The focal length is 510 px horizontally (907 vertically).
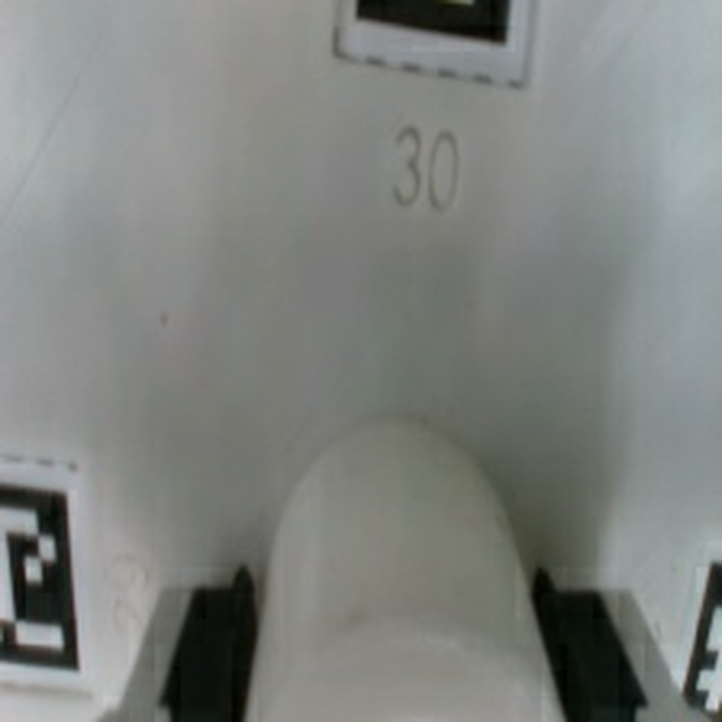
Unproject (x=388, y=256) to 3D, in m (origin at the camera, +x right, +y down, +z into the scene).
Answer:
(0.004, -0.009, 0.083)

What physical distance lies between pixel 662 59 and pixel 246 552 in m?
0.092

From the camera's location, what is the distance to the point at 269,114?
0.257 ft

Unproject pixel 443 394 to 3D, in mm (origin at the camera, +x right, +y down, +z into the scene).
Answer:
(13, 4, 89)

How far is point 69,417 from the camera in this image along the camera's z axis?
0.090 m

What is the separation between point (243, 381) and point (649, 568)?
0.078 metres

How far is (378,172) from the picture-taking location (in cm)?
8.0

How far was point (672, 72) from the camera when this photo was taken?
93 millimetres

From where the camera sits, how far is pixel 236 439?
0.091 meters

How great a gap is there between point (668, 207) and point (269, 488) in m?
0.082

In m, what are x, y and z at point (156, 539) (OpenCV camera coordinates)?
(-0.039, 0.020, 0.096)

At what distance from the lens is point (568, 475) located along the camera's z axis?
0.092 m

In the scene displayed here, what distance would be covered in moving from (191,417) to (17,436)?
1.25 inches

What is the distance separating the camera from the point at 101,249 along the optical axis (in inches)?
3.28

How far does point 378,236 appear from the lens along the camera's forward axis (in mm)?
83

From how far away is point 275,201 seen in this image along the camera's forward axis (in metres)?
0.081
